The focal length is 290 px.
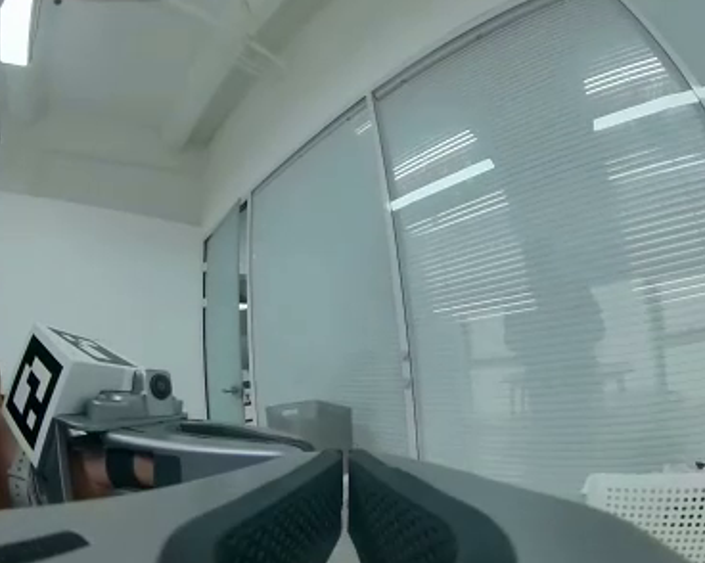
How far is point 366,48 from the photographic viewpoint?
4.360 feet

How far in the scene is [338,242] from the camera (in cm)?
129.9

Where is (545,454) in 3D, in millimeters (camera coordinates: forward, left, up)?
(648, -547, -476)

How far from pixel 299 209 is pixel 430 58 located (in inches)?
37.63

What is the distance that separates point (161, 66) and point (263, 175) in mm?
1483

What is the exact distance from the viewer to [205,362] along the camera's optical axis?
7.505 ft

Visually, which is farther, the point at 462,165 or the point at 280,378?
the point at 280,378

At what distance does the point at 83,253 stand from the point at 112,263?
254 mm

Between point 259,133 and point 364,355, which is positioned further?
point 259,133

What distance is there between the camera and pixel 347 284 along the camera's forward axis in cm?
122.6

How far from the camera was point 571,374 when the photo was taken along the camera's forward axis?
0.647 meters

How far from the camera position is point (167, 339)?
2.147m

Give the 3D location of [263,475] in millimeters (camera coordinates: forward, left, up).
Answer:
(77, 28, -61)

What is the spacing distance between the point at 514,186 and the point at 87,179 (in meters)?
3.100

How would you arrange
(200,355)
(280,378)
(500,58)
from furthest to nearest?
1. (200,355)
2. (280,378)
3. (500,58)

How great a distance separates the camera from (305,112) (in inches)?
63.78

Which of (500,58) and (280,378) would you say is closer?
(500,58)

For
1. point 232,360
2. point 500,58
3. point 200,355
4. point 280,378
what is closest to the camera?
point 500,58

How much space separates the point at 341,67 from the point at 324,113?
0.297 meters

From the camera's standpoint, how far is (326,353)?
1.260m

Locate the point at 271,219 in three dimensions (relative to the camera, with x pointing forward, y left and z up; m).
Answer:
(1.723, 0.494, 0.384)

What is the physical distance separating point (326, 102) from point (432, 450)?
1.740 meters

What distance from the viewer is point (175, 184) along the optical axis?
99.40 inches
